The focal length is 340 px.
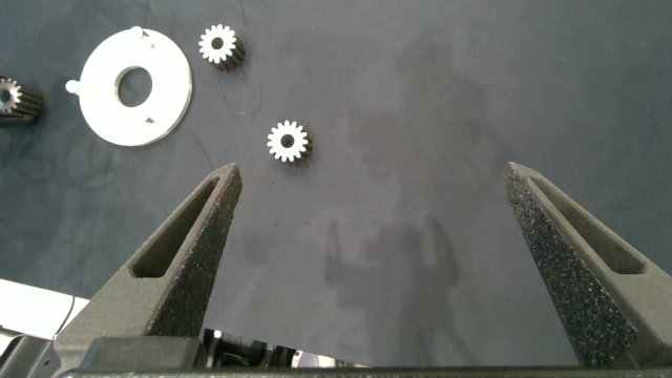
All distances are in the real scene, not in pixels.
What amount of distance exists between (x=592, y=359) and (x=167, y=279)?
0.101m

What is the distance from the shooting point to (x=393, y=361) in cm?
33.5

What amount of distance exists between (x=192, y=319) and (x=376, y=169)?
0.283 m

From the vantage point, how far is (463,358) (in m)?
0.326

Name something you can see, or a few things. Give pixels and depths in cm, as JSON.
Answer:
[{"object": "disc", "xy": [168, 100], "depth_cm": 38.3}]

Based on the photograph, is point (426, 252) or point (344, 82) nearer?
point (426, 252)

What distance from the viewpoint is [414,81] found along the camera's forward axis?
1.166ft

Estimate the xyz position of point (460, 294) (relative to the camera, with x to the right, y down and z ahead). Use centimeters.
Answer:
(11.7, 10.3, 33.2)

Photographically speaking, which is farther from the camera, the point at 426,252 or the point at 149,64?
the point at 149,64

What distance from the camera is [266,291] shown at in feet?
1.174

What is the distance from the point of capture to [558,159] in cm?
33.1

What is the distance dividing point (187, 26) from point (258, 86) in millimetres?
118

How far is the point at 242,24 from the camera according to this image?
0.386 meters

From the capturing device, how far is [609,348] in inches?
2.97

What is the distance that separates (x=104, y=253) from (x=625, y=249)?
45.9cm

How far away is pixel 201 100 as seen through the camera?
15.17 inches

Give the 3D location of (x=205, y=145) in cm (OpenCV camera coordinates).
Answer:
(-15.1, -4.9, 38.0)

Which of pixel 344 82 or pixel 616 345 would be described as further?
pixel 344 82
